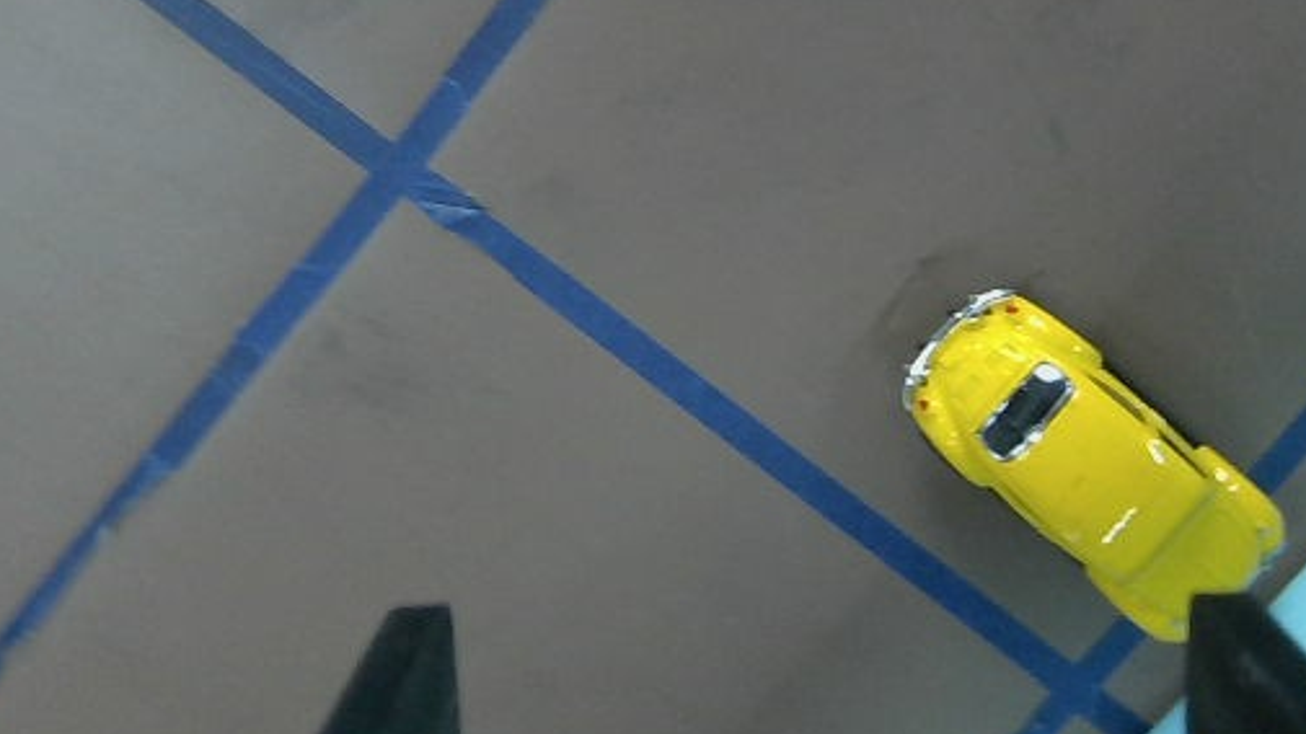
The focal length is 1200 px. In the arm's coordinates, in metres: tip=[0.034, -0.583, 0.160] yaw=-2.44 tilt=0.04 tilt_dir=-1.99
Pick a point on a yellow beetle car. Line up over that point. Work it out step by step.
Yellow beetle car: pixel (1009, 391)
Spot straight below the gripper: (746, 352)
Gap right in the image ≈ 0.064 m
Gap up in the image ≈ -0.006 m
Image right, in the arm's axes = (cos(yaw), sin(yaw)) = (cos(-2.44), sin(-2.44)) = (-0.764, -0.645)
Image up, in the arm's axes = (-sin(yaw), cos(yaw)) = (0.645, -0.764)
Move = gap right × image right + gap up × image up = 0.064 × (-0.764, -0.645) + (-0.006) × (0.645, -0.764) = (-0.053, -0.037) m
New position = tip + move = (0.034, -0.583) + (-0.053, -0.037) = (-0.019, -0.620) m
Length of the move = √((-0.053)² + (-0.037)²) = 0.065 m
Lined up to begin with (within 0.02 m)? 0.065 ≥ 0.02, so no
